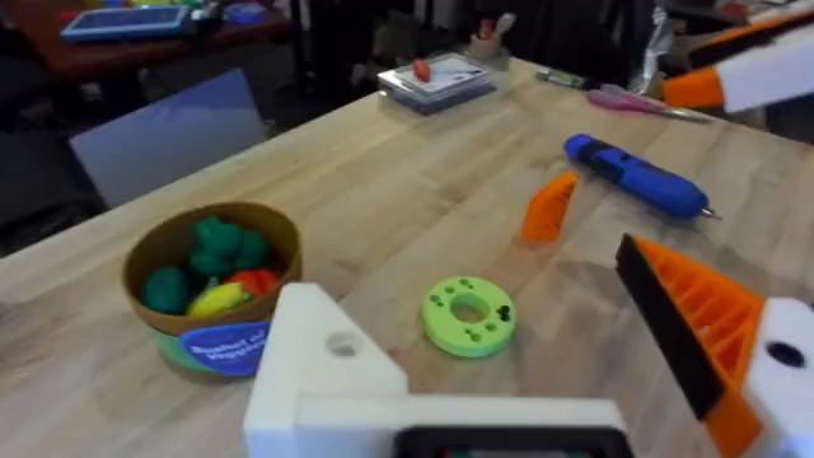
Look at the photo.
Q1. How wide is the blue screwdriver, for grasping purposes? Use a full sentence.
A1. Side to side, the width of the blue screwdriver is about 4.6 cm.

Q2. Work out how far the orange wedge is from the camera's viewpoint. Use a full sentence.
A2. The distance from the camera to the orange wedge is 51.7 cm.

